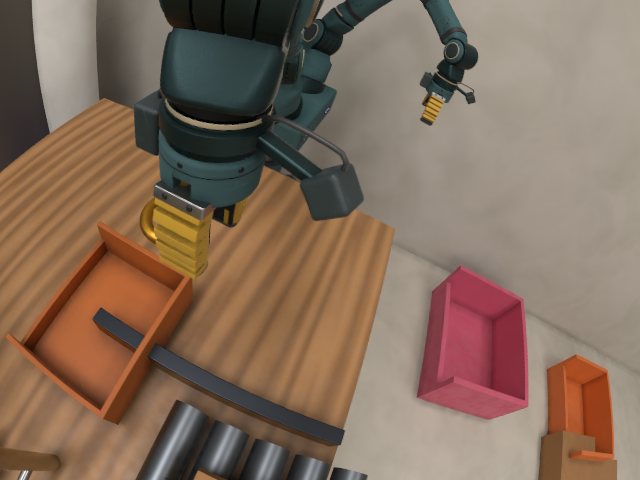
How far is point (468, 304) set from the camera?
1850mm

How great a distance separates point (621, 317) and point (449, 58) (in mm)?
2642

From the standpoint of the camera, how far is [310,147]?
68.91 inches

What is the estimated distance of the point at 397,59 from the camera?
4.171 feet

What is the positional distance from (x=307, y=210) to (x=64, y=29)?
1419 millimetres

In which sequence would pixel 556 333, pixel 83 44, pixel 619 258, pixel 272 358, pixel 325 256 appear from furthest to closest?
1. pixel 556 333
2. pixel 619 258
3. pixel 83 44
4. pixel 325 256
5. pixel 272 358

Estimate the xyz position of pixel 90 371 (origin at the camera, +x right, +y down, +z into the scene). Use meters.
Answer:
(-0.388, 0.222, 0.420)

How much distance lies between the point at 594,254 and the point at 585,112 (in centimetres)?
97.5

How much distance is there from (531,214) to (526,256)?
0.34 metres

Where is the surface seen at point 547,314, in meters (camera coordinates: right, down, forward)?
(1.757, 0.575, 2.029)

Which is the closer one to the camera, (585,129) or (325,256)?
(325,256)

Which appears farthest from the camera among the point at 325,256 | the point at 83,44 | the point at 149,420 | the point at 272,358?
the point at 83,44

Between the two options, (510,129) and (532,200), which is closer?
(510,129)

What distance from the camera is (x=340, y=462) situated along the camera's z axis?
1.15m

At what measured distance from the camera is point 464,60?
0.63 meters

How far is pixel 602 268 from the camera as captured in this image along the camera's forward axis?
1.58 metres

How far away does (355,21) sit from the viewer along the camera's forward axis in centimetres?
86.0

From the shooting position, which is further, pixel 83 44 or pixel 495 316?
pixel 495 316

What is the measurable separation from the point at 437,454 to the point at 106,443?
4.853ft

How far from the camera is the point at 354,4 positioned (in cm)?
81.1

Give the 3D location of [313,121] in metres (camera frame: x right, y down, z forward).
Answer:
(-0.019, -0.353, 0.920)

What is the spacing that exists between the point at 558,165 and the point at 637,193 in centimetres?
58.9

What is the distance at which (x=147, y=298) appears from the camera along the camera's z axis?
1.769 feet
